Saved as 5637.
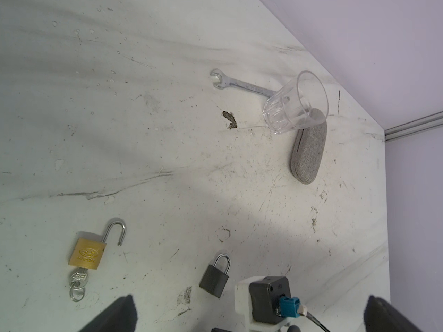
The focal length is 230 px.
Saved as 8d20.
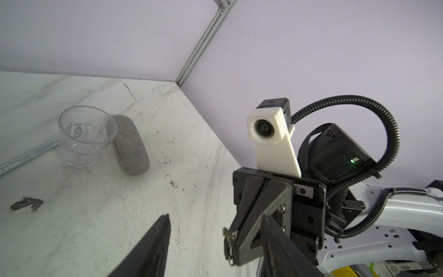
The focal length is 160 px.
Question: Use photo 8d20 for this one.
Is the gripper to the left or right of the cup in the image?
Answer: Right.

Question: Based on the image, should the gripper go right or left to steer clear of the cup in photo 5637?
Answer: Left.

